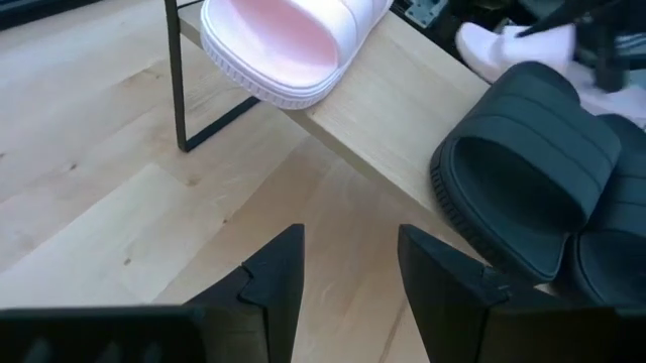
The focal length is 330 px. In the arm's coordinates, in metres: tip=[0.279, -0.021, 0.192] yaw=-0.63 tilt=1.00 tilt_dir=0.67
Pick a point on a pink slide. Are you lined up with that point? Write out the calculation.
Pink slide: at (284, 43)
Where the gripper would land if it went straight down: (243, 336)
Error right in the picture ≈ -0.026 m, ignoring height (the point only appears right of the landing spot because of the viewpoint)
Error up in the picture ≈ 0.143 m
Picture right, in the arm's axes = (cos(yaw), sin(yaw)) = (cos(-0.63), sin(-0.63)) = (0.808, -0.589)
Picture up, in the arm's axes = (-sin(yaw), cos(yaw)) = (0.589, 0.808)
Move = error right × picture right + error up × picture up = -0.026 × (0.808, -0.589) + 0.143 × (0.589, 0.808) = (0.063, 0.131) m
Goal = tip + move = (0.279, -0.021) + (0.063, 0.131) = (0.342, 0.110) m
Distance to move = √(0.063² + 0.131²) = 0.145 m
Lined up (within 0.02 m)? 0.145 ≥ 0.02, so no
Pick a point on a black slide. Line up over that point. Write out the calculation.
Black slide: at (523, 162)
Where the gripper would land if it went straight down: (243, 336)
Error right in the picture ≈ 0.122 m
Error up in the picture ≈ 0.077 m
Picture right, in the arm's axes = (cos(yaw), sin(yaw)) = (cos(-0.63), sin(-0.63)) = (0.808, -0.589)
Picture up, in the arm's axes = (-sin(yaw), cos(yaw)) = (0.589, 0.808)
Move = error right × picture right + error up × picture up = 0.122 × (0.808, -0.589) + 0.077 × (0.589, 0.808) = (0.144, -0.010) m
Goal = tip + move = (0.279, -0.021) + (0.144, -0.010) = (0.423, -0.031) m
Distance to move = √(0.144² + (-0.010)²) = 0.144 m
Lined up to begin with (within 0.02 m)? 0.144 ≥ 0.02, so no
